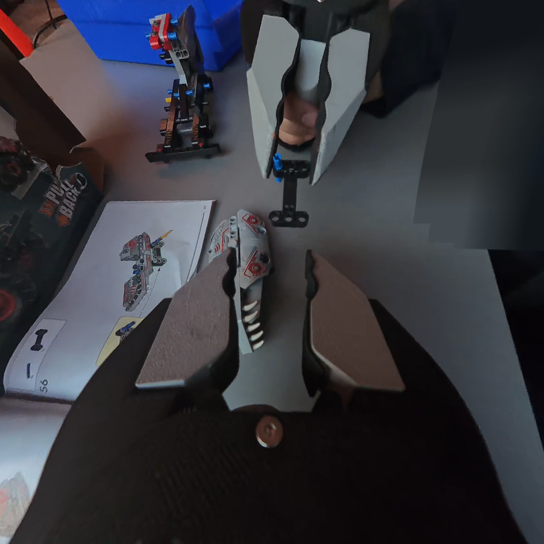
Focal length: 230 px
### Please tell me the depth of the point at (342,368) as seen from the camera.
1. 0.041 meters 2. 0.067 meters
2.

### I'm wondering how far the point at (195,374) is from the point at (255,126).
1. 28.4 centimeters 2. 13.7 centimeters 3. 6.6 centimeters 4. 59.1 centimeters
2.

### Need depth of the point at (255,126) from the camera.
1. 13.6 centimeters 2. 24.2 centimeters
1.

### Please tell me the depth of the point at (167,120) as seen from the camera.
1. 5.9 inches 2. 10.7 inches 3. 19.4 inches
2.

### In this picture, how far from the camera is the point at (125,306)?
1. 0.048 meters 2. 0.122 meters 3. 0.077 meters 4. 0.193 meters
4.

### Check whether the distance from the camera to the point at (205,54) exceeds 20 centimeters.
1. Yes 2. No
1.

